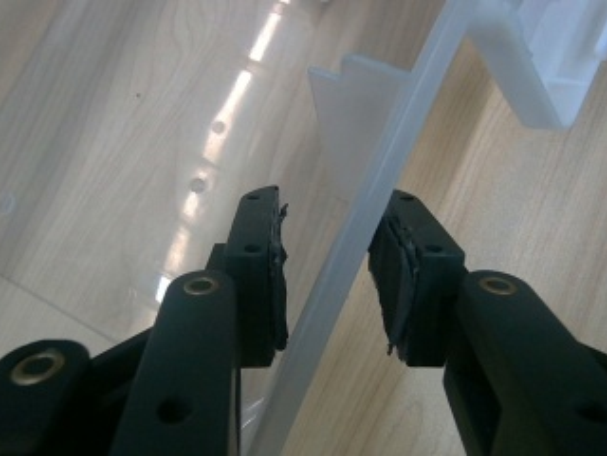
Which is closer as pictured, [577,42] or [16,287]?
[577,42]

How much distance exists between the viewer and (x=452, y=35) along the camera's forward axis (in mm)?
82

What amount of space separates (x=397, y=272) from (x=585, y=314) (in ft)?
0.367

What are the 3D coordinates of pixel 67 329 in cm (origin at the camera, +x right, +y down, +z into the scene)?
(-9.9, 4.2, 17.0)

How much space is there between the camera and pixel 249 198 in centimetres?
11.1

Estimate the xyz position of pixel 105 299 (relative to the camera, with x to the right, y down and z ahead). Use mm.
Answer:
(-83, 30, 171)

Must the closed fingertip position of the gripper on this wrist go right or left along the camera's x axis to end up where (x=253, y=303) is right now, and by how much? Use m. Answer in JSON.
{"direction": "left", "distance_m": 0.018}

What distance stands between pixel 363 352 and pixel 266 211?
0.084m

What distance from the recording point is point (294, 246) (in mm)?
168

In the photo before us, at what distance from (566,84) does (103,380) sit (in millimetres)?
126

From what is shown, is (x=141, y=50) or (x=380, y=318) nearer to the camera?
(x=380, y=318)

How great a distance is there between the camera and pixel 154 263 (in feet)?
0.562

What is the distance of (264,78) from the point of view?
0.594 ft

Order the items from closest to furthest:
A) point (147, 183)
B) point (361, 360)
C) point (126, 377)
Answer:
point (126, 377) < point (361, 360) < point (147, 183)

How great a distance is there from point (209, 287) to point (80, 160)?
14.0 cm

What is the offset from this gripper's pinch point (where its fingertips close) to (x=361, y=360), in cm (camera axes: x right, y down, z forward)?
(1.4, 4.8, 4.5)

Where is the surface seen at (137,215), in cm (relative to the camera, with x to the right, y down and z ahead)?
(-7.1, -0.5, 17.6)

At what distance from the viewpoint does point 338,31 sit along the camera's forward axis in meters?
0.182

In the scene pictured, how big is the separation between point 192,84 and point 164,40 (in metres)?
0.027

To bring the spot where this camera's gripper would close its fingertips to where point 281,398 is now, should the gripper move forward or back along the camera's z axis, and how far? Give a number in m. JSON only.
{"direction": "back", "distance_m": 0.030}

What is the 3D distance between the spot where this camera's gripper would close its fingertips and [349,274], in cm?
2.9

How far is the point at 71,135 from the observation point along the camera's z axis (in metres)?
0.184

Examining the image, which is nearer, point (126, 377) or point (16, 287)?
point (126, 377)

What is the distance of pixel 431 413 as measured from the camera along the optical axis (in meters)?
0.152

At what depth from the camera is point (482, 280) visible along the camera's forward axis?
77 mm

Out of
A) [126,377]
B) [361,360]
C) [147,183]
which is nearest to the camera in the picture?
[126,377]

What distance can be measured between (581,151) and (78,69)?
221 mm
